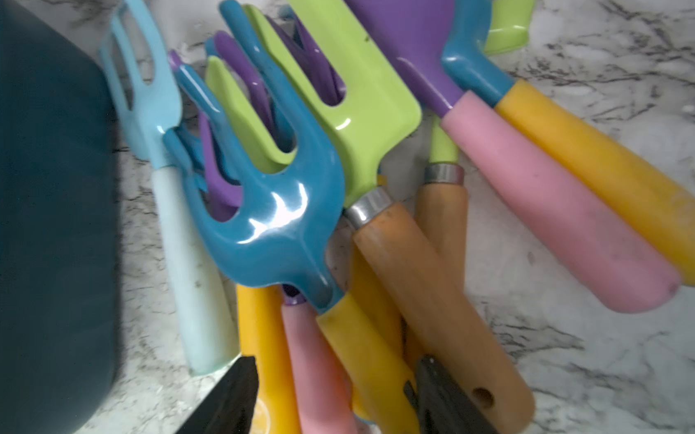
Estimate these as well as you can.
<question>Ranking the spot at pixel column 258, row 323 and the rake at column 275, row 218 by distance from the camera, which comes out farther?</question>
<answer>The spot at pixel column 258, row 323 is further.</answer>
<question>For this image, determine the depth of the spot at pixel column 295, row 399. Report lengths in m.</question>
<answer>Maybe 0.125 metres.</answer>
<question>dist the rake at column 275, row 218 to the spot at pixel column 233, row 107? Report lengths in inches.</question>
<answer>Somewhere around 2.0 inches.</answer>
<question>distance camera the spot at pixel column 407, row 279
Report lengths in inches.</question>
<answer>Estimated at 3.9 inches.</answer>
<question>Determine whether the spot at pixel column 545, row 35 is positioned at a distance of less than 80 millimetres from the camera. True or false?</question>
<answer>False</answer>
